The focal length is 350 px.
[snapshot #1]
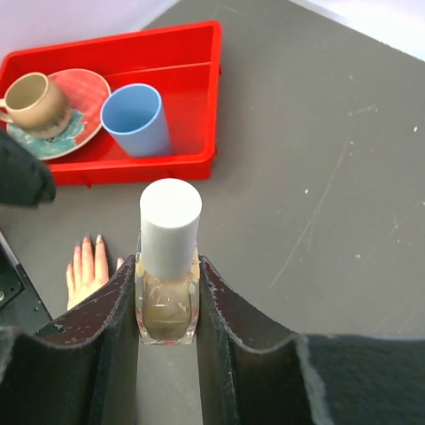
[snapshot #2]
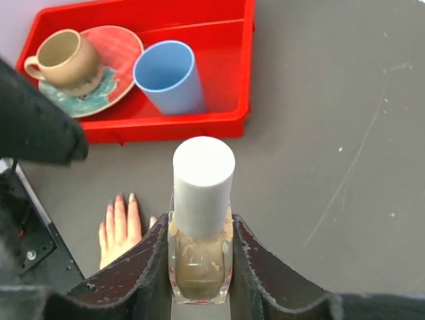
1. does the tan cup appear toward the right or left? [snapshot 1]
left
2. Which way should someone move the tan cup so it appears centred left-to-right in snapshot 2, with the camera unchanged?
right
